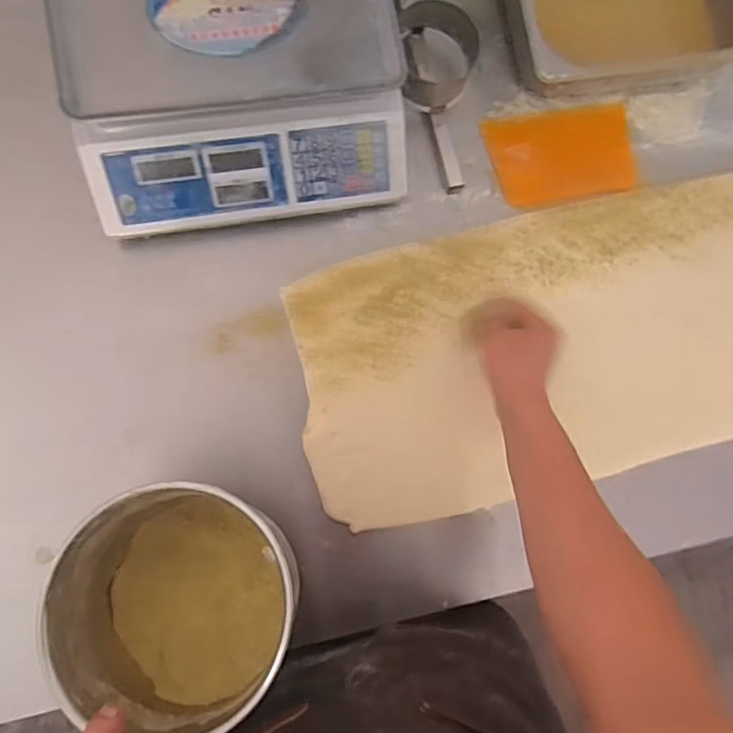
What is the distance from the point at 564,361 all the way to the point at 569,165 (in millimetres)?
242

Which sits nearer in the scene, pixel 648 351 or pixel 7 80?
pixel 7 80

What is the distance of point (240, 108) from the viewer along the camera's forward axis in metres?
0.602

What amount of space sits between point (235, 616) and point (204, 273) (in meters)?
0.391

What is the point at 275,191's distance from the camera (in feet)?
2.139

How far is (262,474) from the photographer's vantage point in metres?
0.803

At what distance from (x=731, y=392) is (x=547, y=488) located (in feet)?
1.472

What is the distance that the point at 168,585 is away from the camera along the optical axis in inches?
22.58

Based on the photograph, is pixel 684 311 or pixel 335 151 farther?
pixel 684 311

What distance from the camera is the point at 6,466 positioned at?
691 mm

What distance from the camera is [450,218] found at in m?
0.727

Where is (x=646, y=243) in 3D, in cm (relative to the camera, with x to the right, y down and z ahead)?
(35.5, -15.6, 73.5)

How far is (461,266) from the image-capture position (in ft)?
2.310

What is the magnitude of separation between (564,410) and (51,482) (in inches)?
23.92

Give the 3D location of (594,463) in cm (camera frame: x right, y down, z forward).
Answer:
(27.8, 11.7, 71.2)

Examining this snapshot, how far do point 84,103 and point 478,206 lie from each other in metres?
0.439

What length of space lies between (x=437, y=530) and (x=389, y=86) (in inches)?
24.59

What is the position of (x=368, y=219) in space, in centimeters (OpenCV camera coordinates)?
(0.4, -17.8, 71.5)

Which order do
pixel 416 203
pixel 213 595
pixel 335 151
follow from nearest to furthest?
pixel 213 595 < pixel 335 151 < pixel 416 203

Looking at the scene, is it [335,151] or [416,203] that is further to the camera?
[416,203]

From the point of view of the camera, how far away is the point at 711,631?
1.522m

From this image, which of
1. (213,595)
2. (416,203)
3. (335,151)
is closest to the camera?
(213,595)

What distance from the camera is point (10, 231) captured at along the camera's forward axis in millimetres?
688
